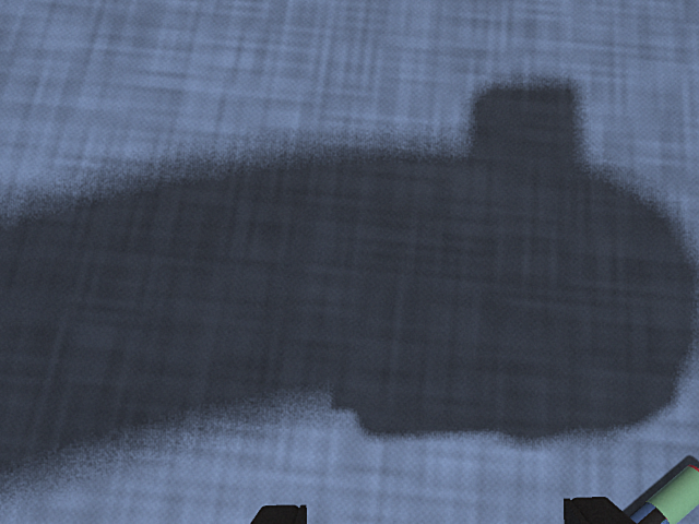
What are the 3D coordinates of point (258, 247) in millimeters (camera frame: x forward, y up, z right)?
(242, 6, -34)

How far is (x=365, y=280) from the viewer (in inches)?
9.30

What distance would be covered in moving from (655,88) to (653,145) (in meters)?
0.027

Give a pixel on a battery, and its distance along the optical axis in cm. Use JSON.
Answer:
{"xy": [675, 498], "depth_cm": 20.0}

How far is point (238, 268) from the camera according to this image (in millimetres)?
239

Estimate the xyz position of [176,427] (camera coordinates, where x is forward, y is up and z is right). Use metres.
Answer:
(0.223, -0.057, -0.060)

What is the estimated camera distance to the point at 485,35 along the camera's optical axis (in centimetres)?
26.7

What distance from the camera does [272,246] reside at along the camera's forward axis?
0.793ft

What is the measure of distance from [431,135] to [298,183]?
2.24 inches

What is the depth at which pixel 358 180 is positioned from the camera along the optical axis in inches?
9.79

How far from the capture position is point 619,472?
212mm

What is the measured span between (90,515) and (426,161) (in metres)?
0.174

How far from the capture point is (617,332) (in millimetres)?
227

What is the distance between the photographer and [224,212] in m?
0.246

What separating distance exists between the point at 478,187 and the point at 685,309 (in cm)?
8.9
